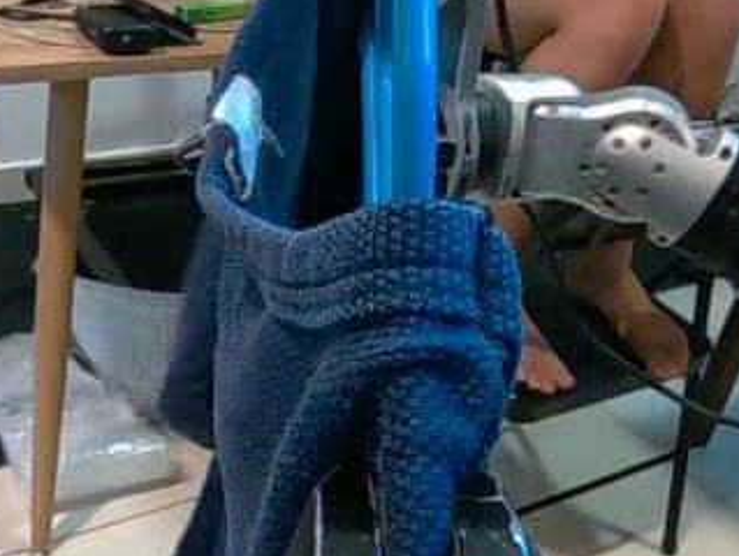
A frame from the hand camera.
camera-to-surface at (418, 103) distance (metres) = 0.142
the surface at (47, 501) distance to camera (metres) = 1.288
the surface at (237, 147) observed depth (metres) = 0.157
larger camera distance the surface at (323, 536) or the surface at (626, 161) = surface at (626, 161)
